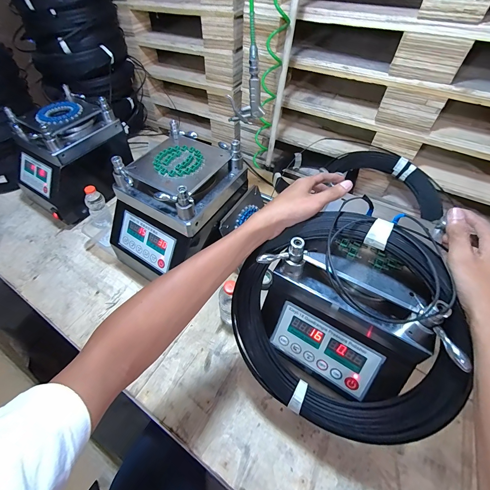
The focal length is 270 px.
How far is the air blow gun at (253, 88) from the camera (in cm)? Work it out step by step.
Endpoints: (251, 44), (255, 119)
Actual size: about 17.6 cm
Size in the image = sqrt((255 - 251)^2 + (119 - 44)^2) = 75 px
Distance = focal length * actual size / size in the image = 270 * 17.6 / 75 = 63.4 cm
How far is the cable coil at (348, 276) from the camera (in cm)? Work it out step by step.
Endpoints: (232, 327), (468, 327)
Actual size: about 33.0 cm
Size in the image = 468 - 232 = 236 px
Distance = focal length * actual size / size in the image = 270 * 33.0 / 236 = 37.8 cm
